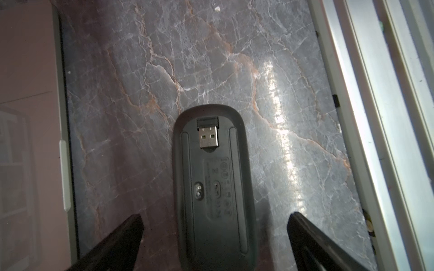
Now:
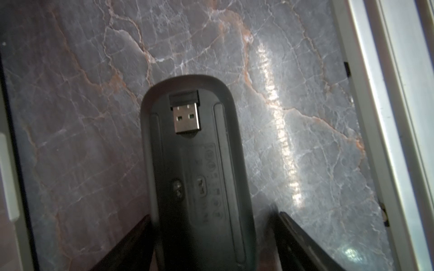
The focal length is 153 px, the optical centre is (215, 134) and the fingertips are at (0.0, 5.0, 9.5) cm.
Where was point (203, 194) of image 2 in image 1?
[218, 196]
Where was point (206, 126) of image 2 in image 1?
[223, 144]
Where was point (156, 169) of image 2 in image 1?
[184, 174]
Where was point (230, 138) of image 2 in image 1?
[241, 154]
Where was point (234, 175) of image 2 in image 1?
[242, 183]
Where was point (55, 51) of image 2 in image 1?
[107, 79]
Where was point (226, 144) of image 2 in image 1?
[237, 158]
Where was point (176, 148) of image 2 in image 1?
[200, 159]
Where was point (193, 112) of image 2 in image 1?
[214, 133]
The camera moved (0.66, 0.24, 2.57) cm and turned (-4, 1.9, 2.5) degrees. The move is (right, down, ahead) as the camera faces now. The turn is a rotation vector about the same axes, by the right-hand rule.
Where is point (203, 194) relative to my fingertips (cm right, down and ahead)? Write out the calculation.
Same point in image 1: (218, 196)
Lens distortion: small
Without the rotation = (218, 196) rotated by (4, -1.9, -2.5) degrees = (215, 184)
Shift in x = 215 − 203 = 12 px
Pixels from centre = 215 − 215 = 0 px
Depth = (focal length × move right − pixels from centre × move ahead) ÷ shift = (153 × 0.66 − 0 × 2.57) ÷ 12 = (100.98 − 0) ÷ 12 = 100.98 ÷ 12 = 8.4 cm
Right of the camera ≈ -0.6 cm
Down from the camera ≈ 3.1 cm
From the fingertips = (right, down, depth) − fingertips = (-0.6, 3.1, 8.4) − (0.0, 5.0, 9.5) = (-0.6, -1.9, -1.1) cm
Between the fingers? no
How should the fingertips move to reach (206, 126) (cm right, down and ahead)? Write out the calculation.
Same point in image 1: (223, 144)
Lens distortion: small
Without the rotation = (223, 144) rotated by (4, -1.9, -2.5) degrees = (218, 133)
Shift in x = 218 − 206 = 12 px
Pixels from centre = 218 − 215 = 3 px
Depth = (focal length × move right − pixels from centre × move ahead) ÷ shift = (153 × 0.66 − 3 × 2.57) ÷ 12 = (100.98 − 7.71) ÷ 12 = 93.27 ÷ 12 = 7.8 cm
Right of the camera = (x − centre x) × depth ÷ focal length = (206 − 215) × 7.8 ÷ 153 = -0.5 cm
Down from the camera = (y − centre y) × depth ÷ focal length = (126 − 134) × 7.8 ÷ 153 = -0.4 cm
From the fingertips = (right, down, depth) − fingertips = (-0.5, -0.4, 7.8) − (0.0, 5.0, 9.5) = (-0.5, -5.4, -1.7) cm
Between the fingers? no
